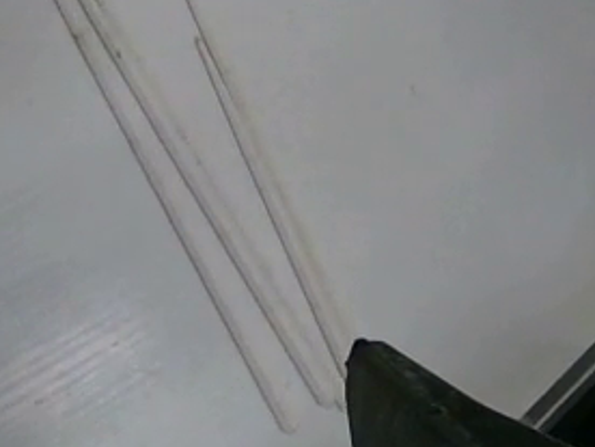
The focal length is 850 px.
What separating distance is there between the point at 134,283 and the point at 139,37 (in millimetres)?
88

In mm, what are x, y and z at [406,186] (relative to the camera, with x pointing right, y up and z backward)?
(49, 17, -408)

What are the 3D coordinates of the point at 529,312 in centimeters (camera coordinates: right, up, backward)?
(12.4, -4.9, -48.5)

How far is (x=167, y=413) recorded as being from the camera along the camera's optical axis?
31.4 centimetres

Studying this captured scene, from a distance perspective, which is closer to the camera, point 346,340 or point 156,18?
point 156,18

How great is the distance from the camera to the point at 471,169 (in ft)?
1.453

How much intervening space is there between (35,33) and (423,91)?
0.203 m

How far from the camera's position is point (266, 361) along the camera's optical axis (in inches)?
13.75

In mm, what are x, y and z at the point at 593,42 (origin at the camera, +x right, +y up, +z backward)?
(168, 104, -523)

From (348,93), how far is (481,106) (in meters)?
0.098

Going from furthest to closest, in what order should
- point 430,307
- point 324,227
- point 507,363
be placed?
1. point 507,363
2. point 430,307
3. point 324,227

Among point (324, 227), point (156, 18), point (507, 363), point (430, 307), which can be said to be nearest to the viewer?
point (156, 18)

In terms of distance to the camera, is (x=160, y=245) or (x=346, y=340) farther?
(x=346, y=340)

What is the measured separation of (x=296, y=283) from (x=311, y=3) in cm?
11.7

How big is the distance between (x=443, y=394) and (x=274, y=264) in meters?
0.237

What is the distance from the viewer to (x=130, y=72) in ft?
0.979

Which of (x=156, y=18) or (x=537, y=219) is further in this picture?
(x=537, y=219)

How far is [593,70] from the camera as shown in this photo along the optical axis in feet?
1.718

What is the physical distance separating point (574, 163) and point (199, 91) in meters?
0.271

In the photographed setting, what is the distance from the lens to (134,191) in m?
0.301

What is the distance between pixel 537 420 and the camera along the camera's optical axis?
1.617 ft

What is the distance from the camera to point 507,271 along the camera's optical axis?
469 millimetres

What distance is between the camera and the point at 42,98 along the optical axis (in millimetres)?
274
